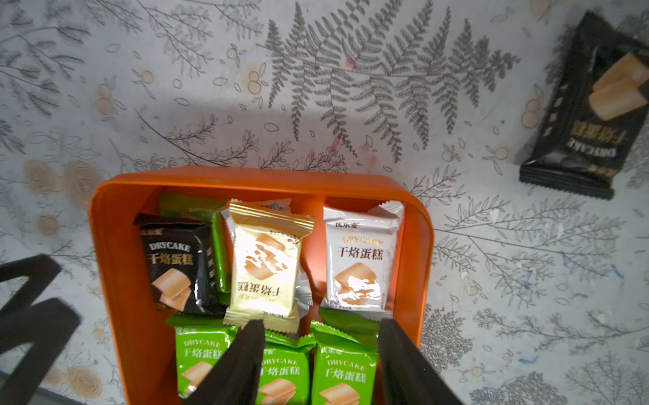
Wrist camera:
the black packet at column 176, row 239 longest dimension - 6.6 centimeters
